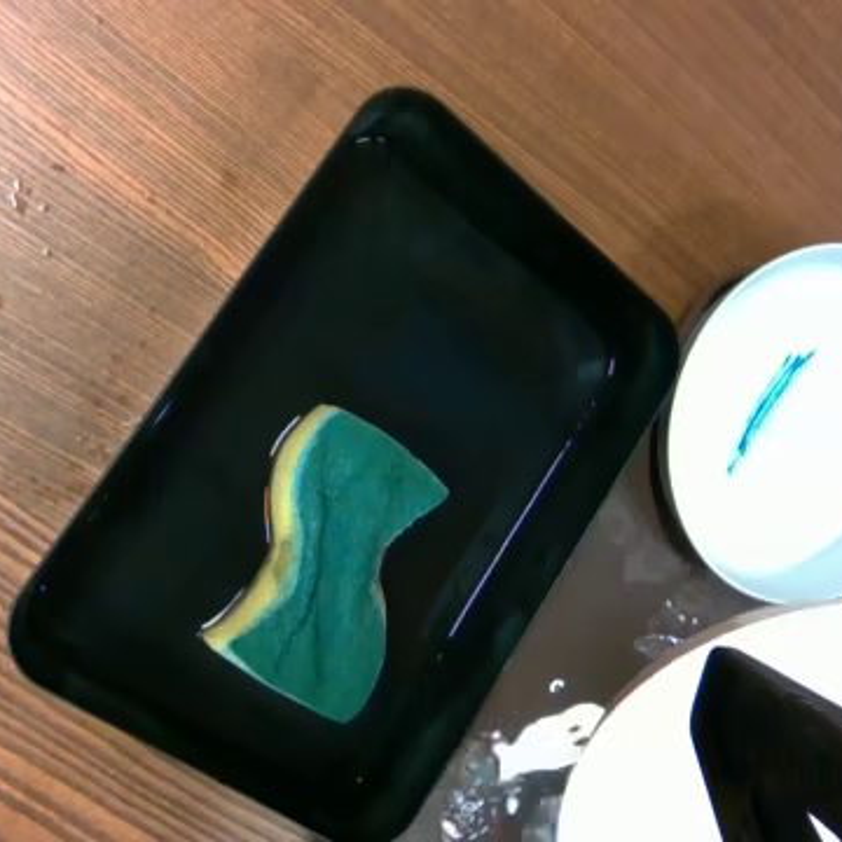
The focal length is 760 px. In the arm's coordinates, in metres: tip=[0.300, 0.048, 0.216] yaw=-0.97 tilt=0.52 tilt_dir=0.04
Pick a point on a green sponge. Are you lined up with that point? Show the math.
Green sponge: pixel (302, 635)
Spot straight below the gripper: (153, 492)
Gap right in the image ~ 0.063 m
Gap up in the image ~ -0.062 m
Image right, in the arm's axes = (cos(yaw), sin(yaw)) = (cos(-0.97), sin(-0.97)) = (0.565, -0.825)
Image up, in the arm's axes = (-sin(yaw), cos(yaw)) = (0.825, 0.565)
Move = gap right * image right + gap up * image up = 0.063 * (0.565, -0.825) + (-0.062) * (0.825, 0.565) = (-0.016, -0.087) m
Target = tip + move = (0.300, 0.048) + (-0.016, -0.087) = (0.284, -0.039) m
Length of the move = sqrt((-0.016)**2 + (-0.087)**2) = 0.088 m
Lined up (within 0.02 m)? 0.088 >= 0.02, so no
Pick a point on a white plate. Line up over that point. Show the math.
White plate: pixel (822, 396)
Spot straight below the gripper: (153, 492)
Gap right in the image ~ 0.360 m
Gap up in the image ~ 0.047 m
Image right, in the arm's axes = (cos(yaw), sin(yaw)) = (cos(-0.97), sin(-0.97)) = (0.565, -0.825)
Image up, in the arm's axes = (-sin(yaw), cos(yaw)) = (0.825, 0.565)
Move = gap right * image right + gap up * image up = 0.360 * (0.565, -0.825) + 0.047 * (0.825, 0.565) = (0.242, -0.270) m
Target = tip + move = (0.300, 0.048) + (0.242, -0.270) = (0.542, -0.222) m
Length of the move = sqrt(0.242**2 + (-0.270)**2) = 0.363 m
Already lined up (within 0.02 m)? 0.363 >= 0.02, so no
